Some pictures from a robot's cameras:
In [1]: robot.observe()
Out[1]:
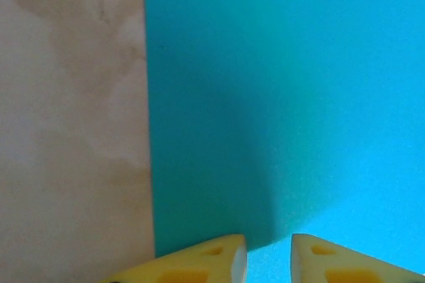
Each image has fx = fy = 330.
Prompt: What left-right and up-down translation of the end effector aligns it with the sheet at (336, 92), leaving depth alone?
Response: 2.0 cm to the right, 4.0 cm up.

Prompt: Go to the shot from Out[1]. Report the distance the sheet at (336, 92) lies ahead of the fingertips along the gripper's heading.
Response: 1.9 cm.

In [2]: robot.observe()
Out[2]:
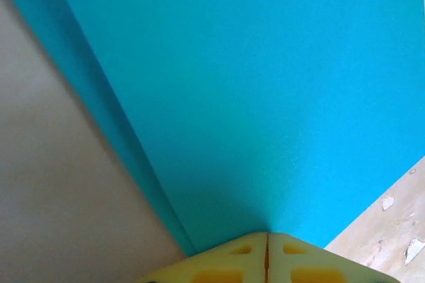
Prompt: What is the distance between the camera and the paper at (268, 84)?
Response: 7.9 cm.

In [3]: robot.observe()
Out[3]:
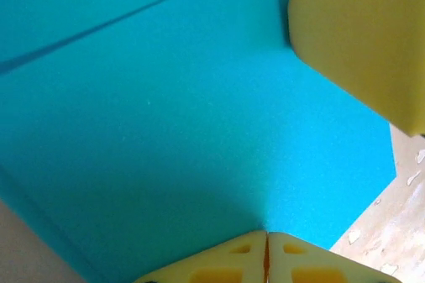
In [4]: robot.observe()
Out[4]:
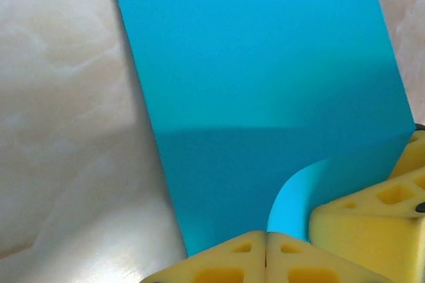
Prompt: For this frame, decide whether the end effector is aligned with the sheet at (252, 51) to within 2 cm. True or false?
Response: False.

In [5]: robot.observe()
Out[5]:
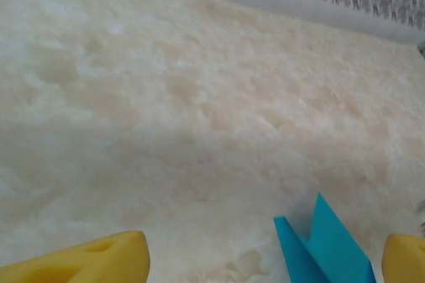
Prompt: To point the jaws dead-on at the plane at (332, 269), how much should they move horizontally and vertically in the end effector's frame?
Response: 6.9 cm to the right, 20.8 cm down.

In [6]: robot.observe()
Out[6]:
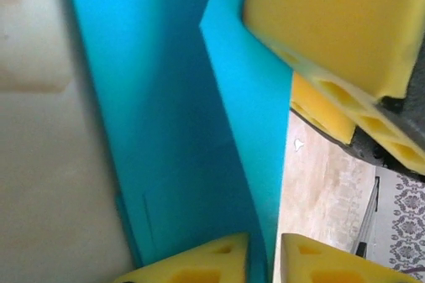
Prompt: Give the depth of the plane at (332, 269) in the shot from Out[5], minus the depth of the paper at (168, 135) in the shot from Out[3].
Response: 27.3 cm.

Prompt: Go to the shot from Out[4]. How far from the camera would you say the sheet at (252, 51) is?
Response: 12.1 cm.

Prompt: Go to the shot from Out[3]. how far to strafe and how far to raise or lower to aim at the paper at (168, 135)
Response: 2.0 cm to the left, 4.2 cm up.

